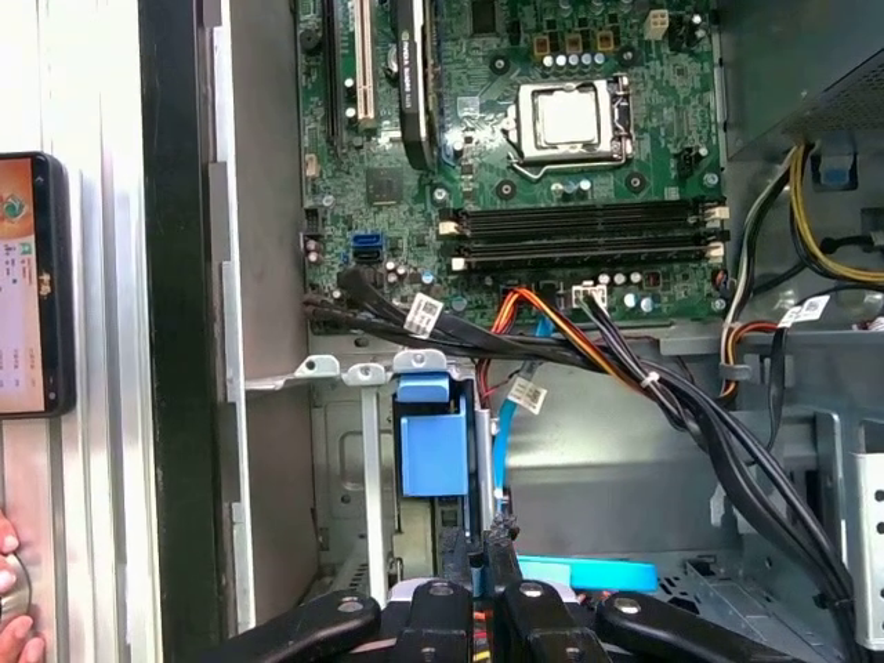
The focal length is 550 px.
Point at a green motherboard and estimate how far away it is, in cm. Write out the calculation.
Location: (562, 173)
Edge pixels: (304, 162), (718, 162)
Size in the image = 718 - 304 = 414 px
True size ~ 24.3 cm
Distance from the camera = focal length * true size / size in the image = 550 * 24.3 / 414 = 32.3 cm
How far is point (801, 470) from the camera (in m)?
0.308
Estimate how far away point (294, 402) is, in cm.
30.5
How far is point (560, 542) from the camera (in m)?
0.334
